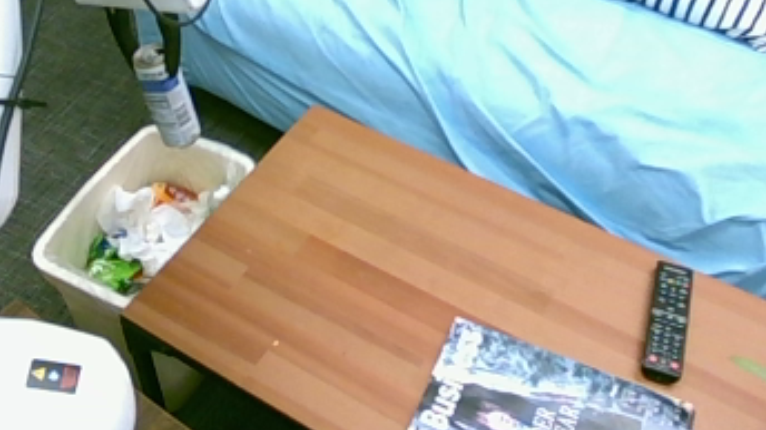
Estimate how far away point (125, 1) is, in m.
1.096
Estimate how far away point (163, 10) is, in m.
1.084
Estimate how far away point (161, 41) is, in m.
1.114
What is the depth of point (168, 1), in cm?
106.1
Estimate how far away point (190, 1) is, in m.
1.043
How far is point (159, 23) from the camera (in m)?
1.099
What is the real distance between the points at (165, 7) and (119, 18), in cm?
9.2
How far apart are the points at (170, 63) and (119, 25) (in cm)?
8.4
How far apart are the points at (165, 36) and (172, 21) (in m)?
0.021
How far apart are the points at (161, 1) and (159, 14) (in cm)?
2.8
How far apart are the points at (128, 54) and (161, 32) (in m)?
0.077
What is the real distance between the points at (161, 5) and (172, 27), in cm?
4.4
